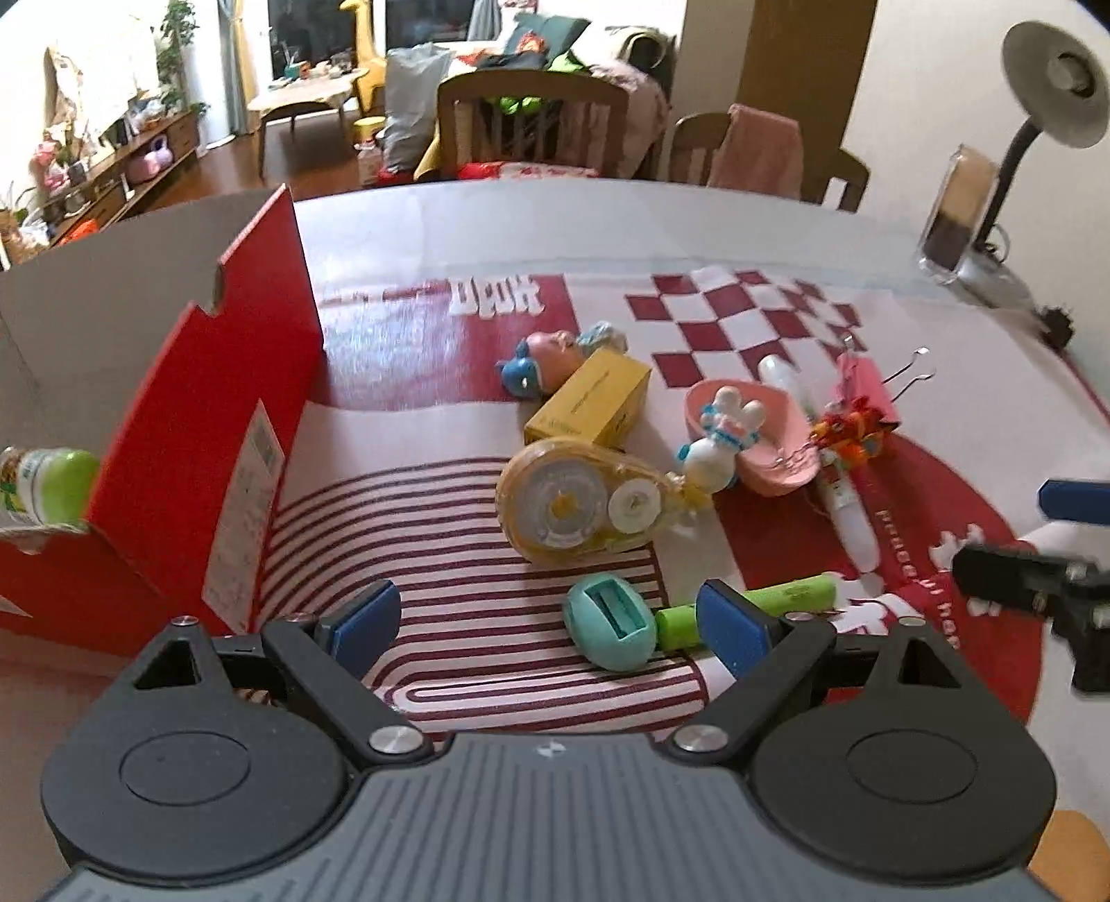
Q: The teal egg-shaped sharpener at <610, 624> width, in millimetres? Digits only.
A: 29
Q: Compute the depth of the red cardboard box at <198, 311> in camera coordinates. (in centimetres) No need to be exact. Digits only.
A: 14
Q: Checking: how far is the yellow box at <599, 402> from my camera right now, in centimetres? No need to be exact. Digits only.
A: 23
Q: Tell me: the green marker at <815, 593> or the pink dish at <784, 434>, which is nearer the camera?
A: green marker
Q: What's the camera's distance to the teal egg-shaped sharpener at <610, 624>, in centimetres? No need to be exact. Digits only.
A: 17
